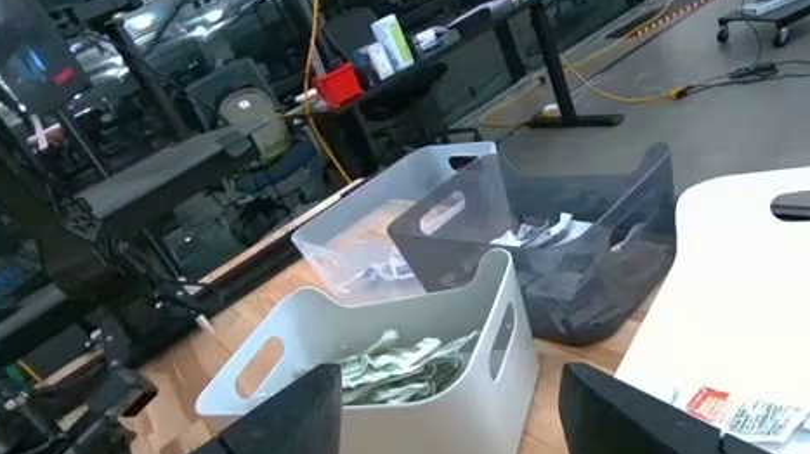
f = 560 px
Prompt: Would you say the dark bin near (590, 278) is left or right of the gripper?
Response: Right

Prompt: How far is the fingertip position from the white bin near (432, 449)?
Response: 19.2 cm

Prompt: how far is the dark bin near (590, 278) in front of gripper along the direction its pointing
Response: 25.6 cm

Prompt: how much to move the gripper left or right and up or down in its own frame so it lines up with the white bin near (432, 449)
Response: Right by 0.3 cm; down by 12.4 cm

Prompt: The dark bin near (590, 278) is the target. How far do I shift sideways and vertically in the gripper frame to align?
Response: Right by 11.2 cm; down by 6.8 cm

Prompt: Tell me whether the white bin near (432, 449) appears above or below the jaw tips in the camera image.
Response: Below

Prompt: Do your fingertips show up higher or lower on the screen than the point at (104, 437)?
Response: Higher

